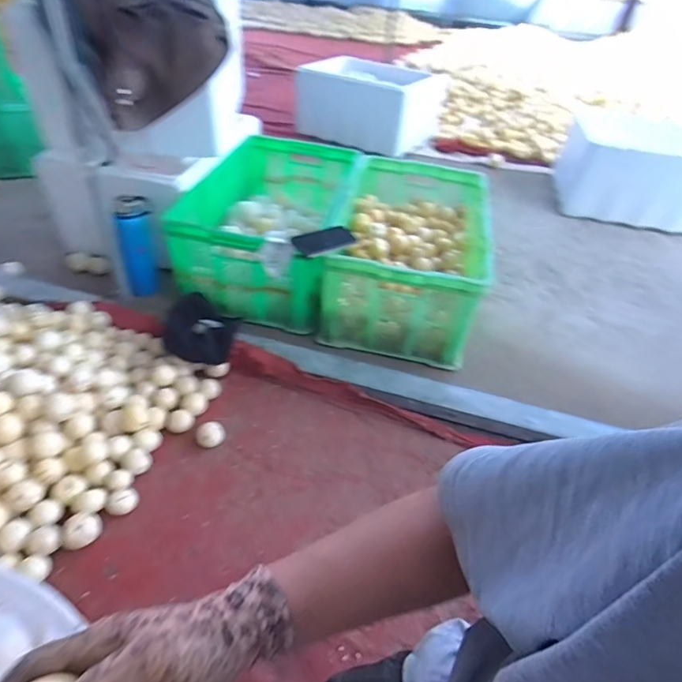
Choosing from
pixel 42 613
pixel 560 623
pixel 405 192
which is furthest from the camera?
pixel 405 192

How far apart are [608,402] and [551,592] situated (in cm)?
107.8

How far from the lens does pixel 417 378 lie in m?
1.093

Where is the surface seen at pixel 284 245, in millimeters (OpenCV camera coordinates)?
(-127, -216, 1025)

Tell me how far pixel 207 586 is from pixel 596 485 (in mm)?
729

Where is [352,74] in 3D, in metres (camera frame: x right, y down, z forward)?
(0.055, -1.291, 2.201)

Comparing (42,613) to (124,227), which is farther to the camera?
(124,227)

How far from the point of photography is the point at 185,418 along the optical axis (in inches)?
37.74

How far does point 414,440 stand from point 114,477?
606 millimetres

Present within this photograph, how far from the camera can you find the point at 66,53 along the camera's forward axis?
861mm

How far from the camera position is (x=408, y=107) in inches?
94.67

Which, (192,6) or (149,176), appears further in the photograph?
(149,176)

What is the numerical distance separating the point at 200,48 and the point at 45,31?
0.992 ft

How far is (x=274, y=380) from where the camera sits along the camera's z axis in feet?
3.526

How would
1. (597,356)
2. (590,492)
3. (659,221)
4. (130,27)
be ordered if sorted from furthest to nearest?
(659,221) > (597,356) > (130,27) > (590,492)

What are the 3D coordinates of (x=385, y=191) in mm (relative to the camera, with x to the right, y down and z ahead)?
(143, -481, 1465)

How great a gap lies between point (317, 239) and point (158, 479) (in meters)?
0.599

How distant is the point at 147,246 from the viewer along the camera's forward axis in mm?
1201

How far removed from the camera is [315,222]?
1415 mm

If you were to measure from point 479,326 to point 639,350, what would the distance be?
0.478 metres

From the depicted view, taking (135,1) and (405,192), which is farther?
(405,192)

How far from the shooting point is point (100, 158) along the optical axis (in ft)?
3.239

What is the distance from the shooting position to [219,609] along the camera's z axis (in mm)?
289
